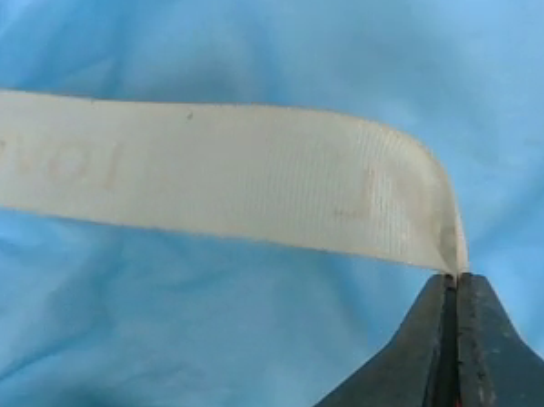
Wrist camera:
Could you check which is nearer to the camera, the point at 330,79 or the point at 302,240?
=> The point at 302,240.
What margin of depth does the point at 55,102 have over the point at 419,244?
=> 39 millimeters.
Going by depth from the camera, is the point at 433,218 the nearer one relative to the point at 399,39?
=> Yes.
